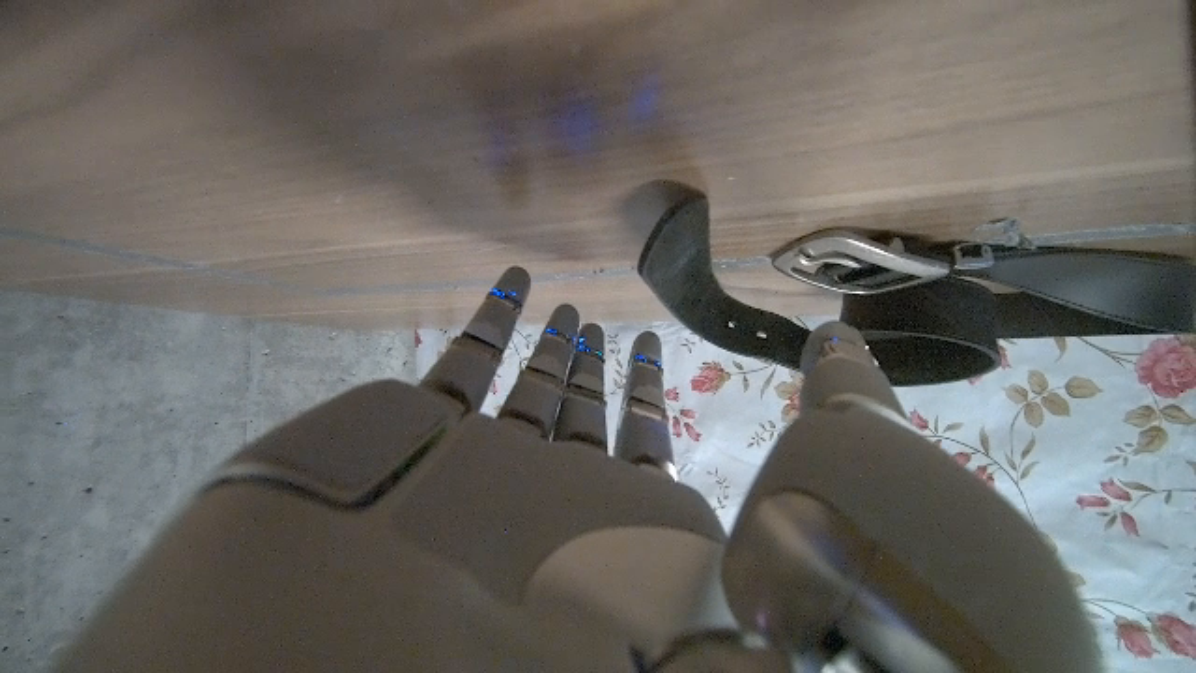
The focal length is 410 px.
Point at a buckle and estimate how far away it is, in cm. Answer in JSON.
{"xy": [836, 260], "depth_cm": 20.0}
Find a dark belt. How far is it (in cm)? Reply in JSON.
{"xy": [931, 318], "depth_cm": 23.3}
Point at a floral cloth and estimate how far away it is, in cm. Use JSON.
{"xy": [1069, 429], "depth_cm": 40.3}
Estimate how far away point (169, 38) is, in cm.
7.9
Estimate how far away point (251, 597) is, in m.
0.046
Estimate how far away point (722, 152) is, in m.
0.119
